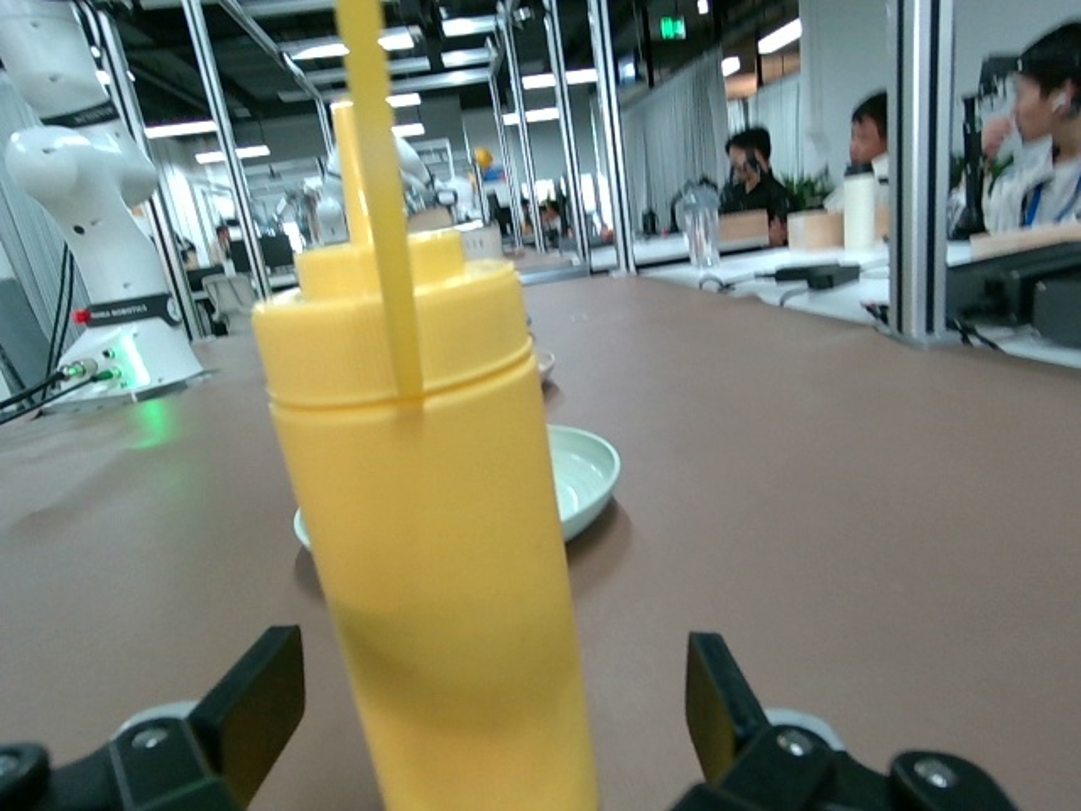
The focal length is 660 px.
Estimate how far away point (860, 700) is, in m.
0.220
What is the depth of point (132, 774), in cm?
9.7
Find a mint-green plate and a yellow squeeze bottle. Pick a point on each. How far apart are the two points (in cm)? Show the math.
Mint-green plate: at (583, 457), depth ≈ 44.2 cm
Yellow squeeze bottle: at (407, 406), depth ≈ 12.9 cm
Difference in the image plane ≈ 6.3 cm
Depth difference = 44.2 − 12.9 = 31.3 cm
Total distance = √(difference in the image plane² + depth difference²) = √(6.3² + 31.3²) = 31.9 cm
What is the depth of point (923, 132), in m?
0.612
